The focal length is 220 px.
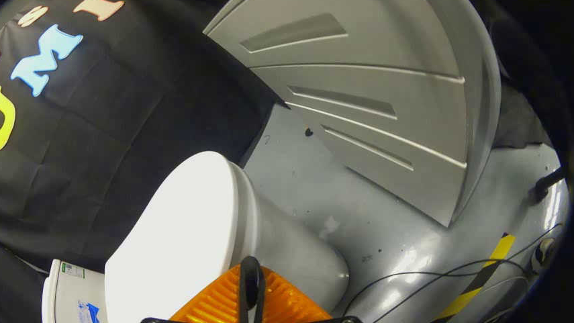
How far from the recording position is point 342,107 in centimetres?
30.0

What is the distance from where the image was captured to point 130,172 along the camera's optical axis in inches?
30.44

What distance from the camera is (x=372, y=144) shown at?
1.132 ft

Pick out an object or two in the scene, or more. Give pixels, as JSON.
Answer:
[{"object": "bowl", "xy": [299, 254]}]

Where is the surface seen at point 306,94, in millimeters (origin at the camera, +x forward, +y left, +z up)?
(352, -35, 128)

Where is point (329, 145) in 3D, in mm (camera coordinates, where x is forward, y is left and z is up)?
(555, -109, 48)

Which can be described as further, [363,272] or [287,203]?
[287,203]

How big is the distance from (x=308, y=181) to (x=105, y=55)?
3.412 ft

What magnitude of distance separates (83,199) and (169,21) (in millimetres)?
1032

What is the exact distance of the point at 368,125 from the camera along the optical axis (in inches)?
11.57

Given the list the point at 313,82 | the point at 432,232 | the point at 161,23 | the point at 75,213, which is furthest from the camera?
the point at 161,23

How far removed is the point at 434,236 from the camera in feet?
1.32

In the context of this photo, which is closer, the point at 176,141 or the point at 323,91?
the point at 323,91

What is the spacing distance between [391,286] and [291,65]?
54.4 centimetres

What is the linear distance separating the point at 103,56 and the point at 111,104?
0.28 metres

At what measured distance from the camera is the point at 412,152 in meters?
0.26

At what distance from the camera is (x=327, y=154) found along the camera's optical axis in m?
0.74

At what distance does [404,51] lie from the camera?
4.83 inches
